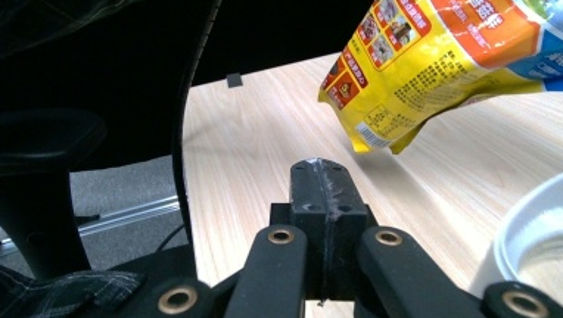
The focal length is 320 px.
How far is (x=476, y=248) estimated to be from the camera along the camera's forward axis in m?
0.21

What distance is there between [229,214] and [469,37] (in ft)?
0.66

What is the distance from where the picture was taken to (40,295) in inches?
10.71

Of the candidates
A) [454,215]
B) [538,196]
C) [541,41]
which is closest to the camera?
[538,196]

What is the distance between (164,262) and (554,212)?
0.31 m

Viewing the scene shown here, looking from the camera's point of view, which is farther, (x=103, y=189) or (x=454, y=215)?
(x=103, y=189)

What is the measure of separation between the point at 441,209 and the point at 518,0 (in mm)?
141

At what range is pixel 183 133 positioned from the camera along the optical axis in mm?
376

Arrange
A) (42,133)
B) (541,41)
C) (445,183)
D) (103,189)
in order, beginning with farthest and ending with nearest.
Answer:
(103,189) → (42,133) → (445,183) → (541,41)

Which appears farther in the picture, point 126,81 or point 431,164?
point 126,81

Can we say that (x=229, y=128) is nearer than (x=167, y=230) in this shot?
Yes

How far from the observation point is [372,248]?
2.67 inches

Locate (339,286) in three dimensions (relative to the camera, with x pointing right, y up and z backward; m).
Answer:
(0.015, -0.032, -0.080)

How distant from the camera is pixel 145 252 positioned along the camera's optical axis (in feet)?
3.61

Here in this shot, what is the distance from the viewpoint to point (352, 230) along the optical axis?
3.09 inches

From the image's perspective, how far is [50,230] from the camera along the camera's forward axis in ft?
1.19

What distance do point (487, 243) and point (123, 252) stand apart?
3.817 ft

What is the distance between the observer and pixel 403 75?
198 mm

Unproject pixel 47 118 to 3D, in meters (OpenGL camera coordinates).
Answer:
(-0.240, 0.042, -0.328)

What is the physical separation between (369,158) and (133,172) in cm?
140.4

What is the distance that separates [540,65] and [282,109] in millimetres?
264

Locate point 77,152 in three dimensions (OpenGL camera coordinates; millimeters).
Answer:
(-194, 6, -303)

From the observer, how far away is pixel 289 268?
0.06 meters
